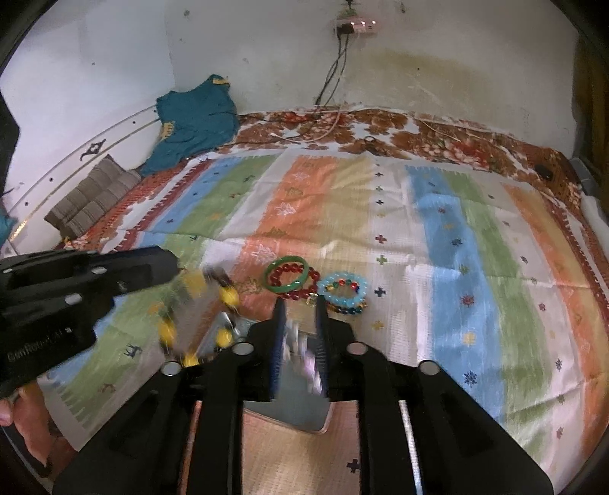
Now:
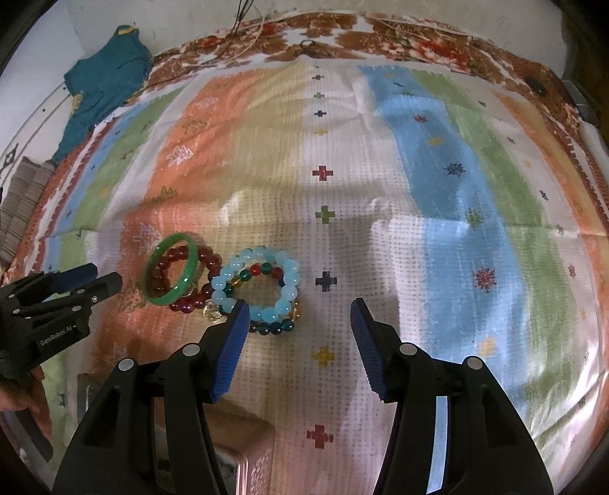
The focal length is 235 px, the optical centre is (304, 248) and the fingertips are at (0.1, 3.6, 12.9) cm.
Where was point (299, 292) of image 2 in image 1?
[366, 295]
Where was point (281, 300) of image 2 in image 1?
[357, 295]
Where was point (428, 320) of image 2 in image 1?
[432, 317]
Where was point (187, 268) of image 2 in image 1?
[301, 276]
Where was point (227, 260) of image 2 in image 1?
[323, 275]
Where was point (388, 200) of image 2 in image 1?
[415, 256]
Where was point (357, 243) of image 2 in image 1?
[397, 275]
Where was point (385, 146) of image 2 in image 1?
[417, 227]
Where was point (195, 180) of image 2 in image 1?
[299, 228]
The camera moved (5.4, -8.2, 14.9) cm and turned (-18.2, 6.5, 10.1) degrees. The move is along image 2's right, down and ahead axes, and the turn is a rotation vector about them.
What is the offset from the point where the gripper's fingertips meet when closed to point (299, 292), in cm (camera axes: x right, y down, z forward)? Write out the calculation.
In image 1: (366, 295)
Lens distortion: small
With the camera's turn undone = (366, 295) rotated by (18.2, -6.5, -10.1) degrees = (338, 211)
Disparity in y = 211 - 292 = -81 px
Pixels from centre = 211 - 248 = -37 px
Depth = (focal length × move down - pixels from centre × move ahead) / disparity = (235 × (-8.2) - (-37) × 14.9) / (-81) = (-1927 - (-551.3)) / (-81) = -1375.7 / (-81) = 17.0 cm
Right of the camera = (x - centre x) × depth / focal length = (299 - 304) × 17.0 / 235 = -0.4 cm
Down from the camera = (y - centre y) × depth / focal length = (292 - 248) × 17.0 / 235 = 3.2 cm
From the fingertips = (right, down, depth) - fingertips = (-0.4, 3.2, 17.0) - (0.1, 3.6, 12.9) = (-0.5, -0.4, 4.1) cm
Would closing now pinch that exact spot? no
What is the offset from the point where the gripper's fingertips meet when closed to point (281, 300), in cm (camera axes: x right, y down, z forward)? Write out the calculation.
In image 1: (357, 295)
Lens distortion: small
With the camera's turn undone = (357, 295) rotated by (18.2, -6.5, -10.1) degrees = (330, 212)
Disparity in y = 212 - 300 = -88 px
Pixels from centre = 212 - 248 = -36 px
Depth = (focal length × move down - pixels from centre × move ahead) / disparity = (235 × (-8.2) - (-36) × 14.9) / (-88) = (-1927 - (-536.4)) / (-88) = -1390.6 / (-88) = 15.8 cm
Right of the camera = (x - centre x) × depth / focal length = (281 - 304) × 15.8 / 235 = -1.5 cm
Down from the camera = (y - centre y) × depth / focal length = (300 - 248) × 15.8 / 235 = 3.5 cm
From the fingertips = (right, down, depth) - fingertips = (-1.5, 3.5, 15.8) - (0.1, 3.6, 12.9) = (-1.6, -0.1, 2.9) cm
Would closing now pinch that exact spot? no
